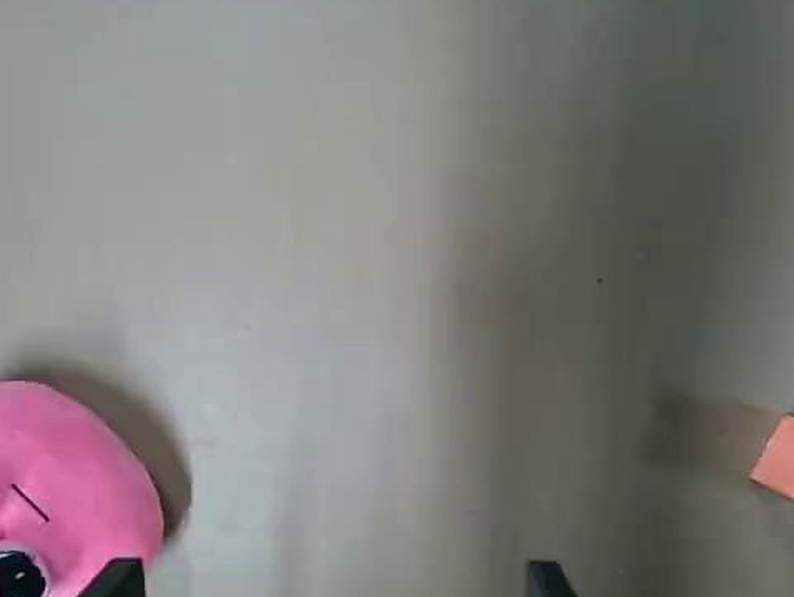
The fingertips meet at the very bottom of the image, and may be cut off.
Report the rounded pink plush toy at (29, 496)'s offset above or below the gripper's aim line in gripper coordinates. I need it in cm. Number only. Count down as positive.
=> +7.7
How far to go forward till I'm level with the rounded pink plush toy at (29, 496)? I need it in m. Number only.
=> 0.269
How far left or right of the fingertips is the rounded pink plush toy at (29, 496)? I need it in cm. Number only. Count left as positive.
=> +23.1
